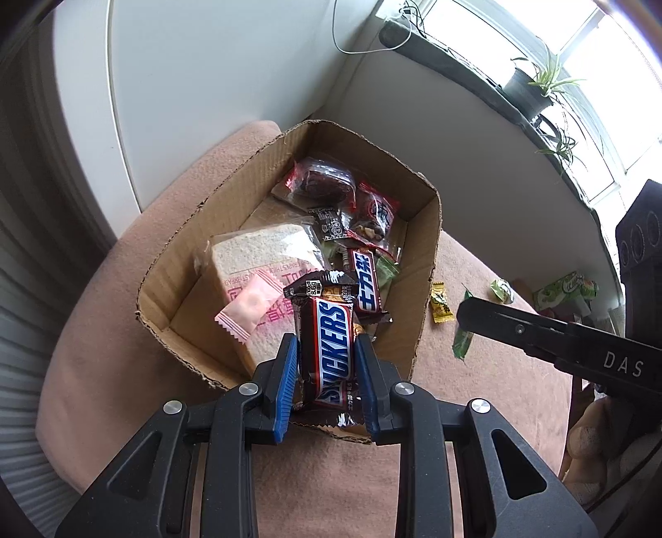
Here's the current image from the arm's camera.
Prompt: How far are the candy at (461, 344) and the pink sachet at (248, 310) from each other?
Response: around 122 mm

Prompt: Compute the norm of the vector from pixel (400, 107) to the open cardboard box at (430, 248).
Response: around 540 mm

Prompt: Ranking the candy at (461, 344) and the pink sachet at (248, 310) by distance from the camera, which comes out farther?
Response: the pink sachet

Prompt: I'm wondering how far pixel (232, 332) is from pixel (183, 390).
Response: around 74 mm

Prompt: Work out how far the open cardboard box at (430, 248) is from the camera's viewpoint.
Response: around 219 mm

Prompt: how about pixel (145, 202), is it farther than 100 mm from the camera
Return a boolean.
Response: true

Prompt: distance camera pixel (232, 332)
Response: around 134 mm

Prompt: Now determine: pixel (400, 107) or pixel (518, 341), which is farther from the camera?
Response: pixel (400, 107)

